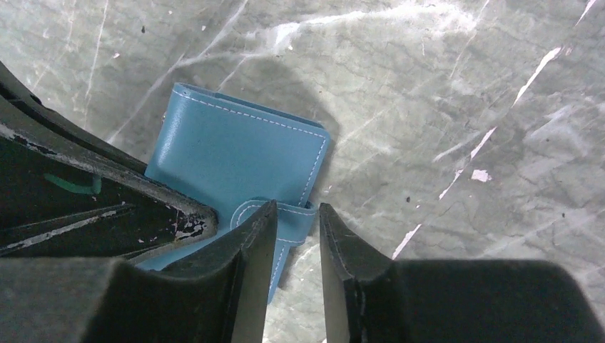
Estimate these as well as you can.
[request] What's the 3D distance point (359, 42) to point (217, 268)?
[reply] 12.7 centimetres
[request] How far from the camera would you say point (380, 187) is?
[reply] 16.1 centimetres
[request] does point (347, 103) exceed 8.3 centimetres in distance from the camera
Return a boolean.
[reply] true
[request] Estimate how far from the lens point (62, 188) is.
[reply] 10.7 centimetres
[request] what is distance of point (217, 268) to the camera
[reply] 7.1 centimetres
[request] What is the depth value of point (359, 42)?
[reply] 15.2 centimetres
